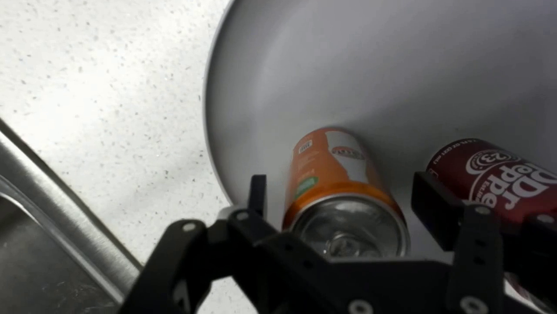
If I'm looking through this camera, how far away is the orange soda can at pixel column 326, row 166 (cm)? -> The orange soda can at pixel column 326, row 166 sits about 15.7 cm away.
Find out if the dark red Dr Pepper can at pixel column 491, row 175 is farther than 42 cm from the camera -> no
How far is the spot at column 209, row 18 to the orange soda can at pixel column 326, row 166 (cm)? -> My estimate is 13.0 cm.
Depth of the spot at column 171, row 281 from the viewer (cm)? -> Approximately 8.5 cm.
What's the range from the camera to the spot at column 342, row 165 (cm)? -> It's about 15.6 cm away.
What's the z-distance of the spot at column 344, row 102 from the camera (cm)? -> That's 22.0 cm.
